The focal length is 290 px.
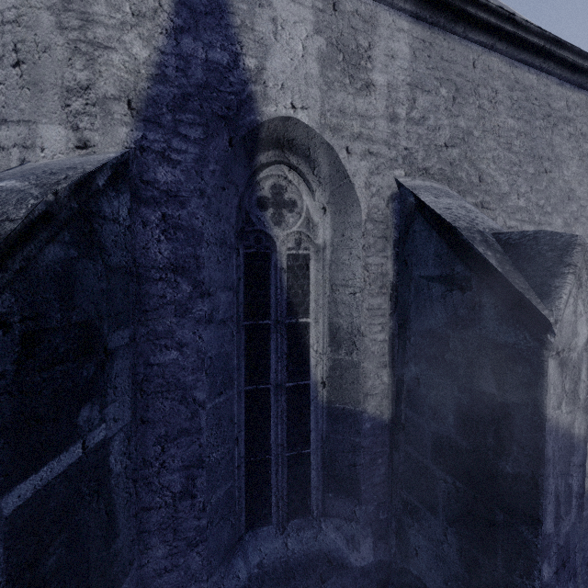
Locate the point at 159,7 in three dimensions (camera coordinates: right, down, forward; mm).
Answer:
(-886, -1883, 1935)

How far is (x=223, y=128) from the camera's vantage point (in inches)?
83.5

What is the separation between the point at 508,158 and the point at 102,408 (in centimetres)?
438

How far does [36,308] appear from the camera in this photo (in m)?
1.25

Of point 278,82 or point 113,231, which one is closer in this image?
point 113,231

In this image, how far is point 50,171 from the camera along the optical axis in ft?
4.96

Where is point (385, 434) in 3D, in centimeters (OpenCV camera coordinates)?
(87, 134, 280)

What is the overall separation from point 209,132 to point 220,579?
3.46m

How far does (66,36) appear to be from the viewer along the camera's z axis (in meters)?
1.79

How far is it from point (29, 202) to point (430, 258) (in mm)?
2535

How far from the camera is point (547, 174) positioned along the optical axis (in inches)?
139

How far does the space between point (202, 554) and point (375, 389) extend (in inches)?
73.7

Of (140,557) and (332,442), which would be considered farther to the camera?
(332,442)

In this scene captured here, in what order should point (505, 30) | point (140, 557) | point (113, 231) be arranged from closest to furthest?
point (113, 231) → point (140, 557) → point (505, 30)

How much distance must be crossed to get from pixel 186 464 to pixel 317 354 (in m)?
1.36

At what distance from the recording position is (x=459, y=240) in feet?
7.15

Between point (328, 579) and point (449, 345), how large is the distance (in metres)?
2.32

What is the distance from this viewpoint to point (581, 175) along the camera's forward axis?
3.79m

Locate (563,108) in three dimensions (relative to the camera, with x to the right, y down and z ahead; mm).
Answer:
(3287, -2257, 3584)

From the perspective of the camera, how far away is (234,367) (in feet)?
8.05

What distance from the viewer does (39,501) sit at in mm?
1278

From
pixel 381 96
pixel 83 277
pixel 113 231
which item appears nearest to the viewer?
pixel 83 277
